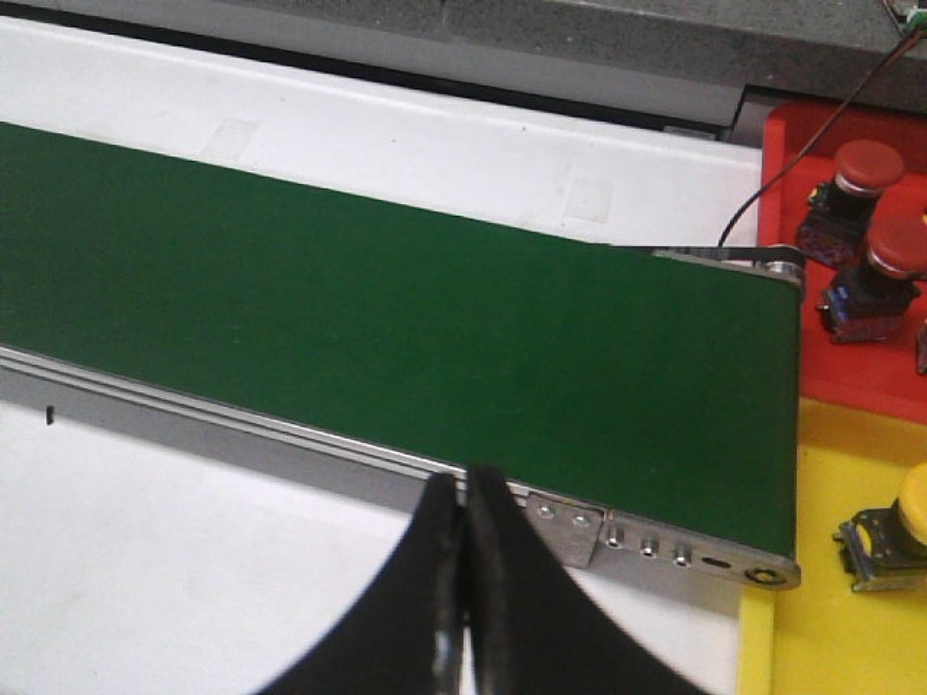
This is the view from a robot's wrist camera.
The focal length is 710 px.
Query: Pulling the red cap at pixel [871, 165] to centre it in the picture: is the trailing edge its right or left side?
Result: Right.
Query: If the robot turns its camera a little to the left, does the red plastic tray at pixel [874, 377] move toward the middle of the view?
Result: No.
